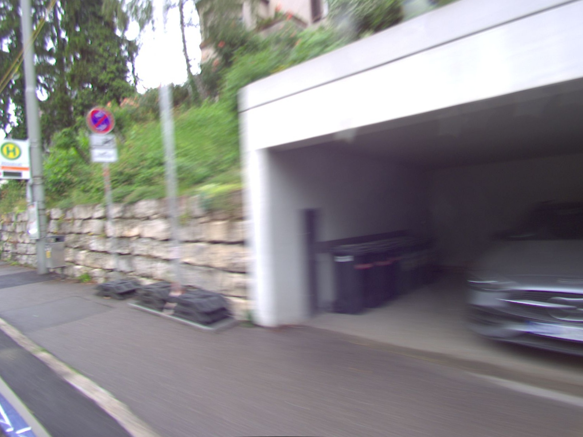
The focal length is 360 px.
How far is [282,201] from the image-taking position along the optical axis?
4445 millimetres

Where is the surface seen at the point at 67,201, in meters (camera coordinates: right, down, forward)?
(-6.07, -0.44, 9.73)

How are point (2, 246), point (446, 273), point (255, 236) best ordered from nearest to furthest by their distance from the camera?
point (255, 236) → point (446, 273) → point (2, 246)

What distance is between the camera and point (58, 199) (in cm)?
1147

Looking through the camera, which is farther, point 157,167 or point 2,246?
point 2,246

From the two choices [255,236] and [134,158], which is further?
[134,158]

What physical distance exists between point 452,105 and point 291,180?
2069 millimetres

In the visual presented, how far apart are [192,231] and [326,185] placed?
2.08 metres

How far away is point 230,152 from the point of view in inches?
267

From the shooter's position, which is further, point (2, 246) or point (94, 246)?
point (2, 246)

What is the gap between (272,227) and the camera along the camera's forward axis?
4.30 m

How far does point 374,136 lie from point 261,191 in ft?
6.41

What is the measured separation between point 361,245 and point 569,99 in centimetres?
267

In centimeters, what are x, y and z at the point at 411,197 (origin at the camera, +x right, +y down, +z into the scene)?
(246, -41, 752)

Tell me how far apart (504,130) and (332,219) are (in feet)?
8.67

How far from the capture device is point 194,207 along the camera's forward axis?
5.43 metres

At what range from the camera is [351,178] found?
5721mm

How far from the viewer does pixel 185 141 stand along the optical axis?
688cm

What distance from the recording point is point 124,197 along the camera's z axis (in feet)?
24.8

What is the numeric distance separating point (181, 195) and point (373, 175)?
322 centimetres

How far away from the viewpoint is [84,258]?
7982mm

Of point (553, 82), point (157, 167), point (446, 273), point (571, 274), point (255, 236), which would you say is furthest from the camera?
point (446, 273)

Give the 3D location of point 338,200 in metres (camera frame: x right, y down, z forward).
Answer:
(0.70, -0.27, 5.43)
